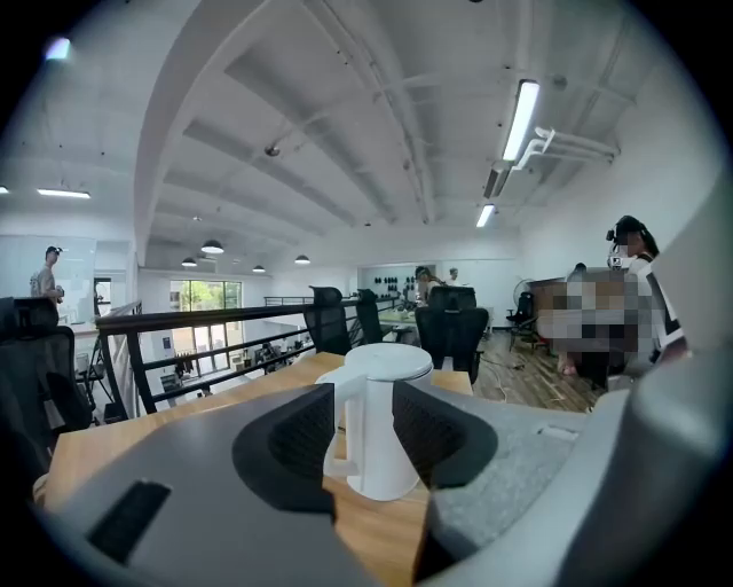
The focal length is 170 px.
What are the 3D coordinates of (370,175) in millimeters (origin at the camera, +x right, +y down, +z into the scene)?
(100, -2556, 3286)

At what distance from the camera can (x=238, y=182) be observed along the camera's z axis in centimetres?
301.5

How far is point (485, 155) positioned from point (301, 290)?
651.3 cm

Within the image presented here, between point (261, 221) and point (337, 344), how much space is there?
5.351 metres

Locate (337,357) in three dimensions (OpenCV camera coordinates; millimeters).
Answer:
(-165, 358, 964)

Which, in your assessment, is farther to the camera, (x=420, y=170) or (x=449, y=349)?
(x=420, y=170)

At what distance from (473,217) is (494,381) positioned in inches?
183.55

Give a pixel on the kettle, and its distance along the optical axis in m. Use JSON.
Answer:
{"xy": [384, 419], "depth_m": 0.190}

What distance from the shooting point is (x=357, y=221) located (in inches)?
229.06

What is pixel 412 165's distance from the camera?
258.1 centimetres

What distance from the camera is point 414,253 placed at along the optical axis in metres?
5.406

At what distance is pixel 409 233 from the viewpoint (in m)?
5.425

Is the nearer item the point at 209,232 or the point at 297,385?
the point at 297,385

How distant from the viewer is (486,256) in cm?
455.0

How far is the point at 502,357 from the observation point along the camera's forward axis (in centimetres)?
264.8

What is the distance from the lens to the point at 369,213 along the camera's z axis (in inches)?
206.69

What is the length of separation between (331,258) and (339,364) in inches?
224.38

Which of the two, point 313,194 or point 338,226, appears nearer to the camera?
point 313,194
